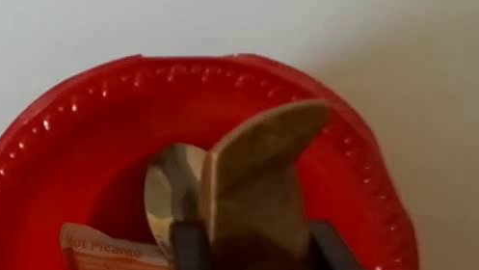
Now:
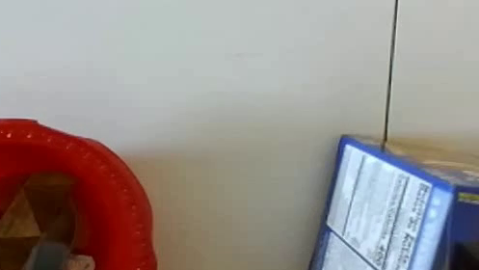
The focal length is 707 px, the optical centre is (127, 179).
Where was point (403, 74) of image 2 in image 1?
out of view
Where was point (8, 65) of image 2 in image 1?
[68, 3]
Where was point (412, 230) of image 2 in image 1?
out of view
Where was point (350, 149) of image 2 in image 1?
out of view
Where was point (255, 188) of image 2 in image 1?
out of view
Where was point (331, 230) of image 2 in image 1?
out of view
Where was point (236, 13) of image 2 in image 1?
out of view
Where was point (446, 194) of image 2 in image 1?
out of view
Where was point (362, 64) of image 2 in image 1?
out of view
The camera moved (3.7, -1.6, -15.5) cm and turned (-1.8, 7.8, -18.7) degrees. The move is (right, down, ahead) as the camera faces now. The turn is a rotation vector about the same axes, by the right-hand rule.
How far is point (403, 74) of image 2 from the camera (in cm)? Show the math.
Same point in image 1: out of view, so can't triangulate
Estimated depth ≈ 42.5 cm
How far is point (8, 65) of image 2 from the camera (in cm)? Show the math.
Same point in image 1: (68, 3)
Lens distortion: small
Corrected for the turn = (68, 3) rotated by (1.8, -7.8, 18.7) degrees = (35, -49)
Disparity in y = -49 − 65 = -114 px
Pixels from centre = -49 − 179 = -228 px
Depth = (focal length × move down − pixels from centre × move ahead) / disparity = (707 × (-1.6) − (-228) × (-15.5)) / (-114) = (-1131.2 − 3534) / (-114) = -4665.2 / (-114) = 40.9 cm
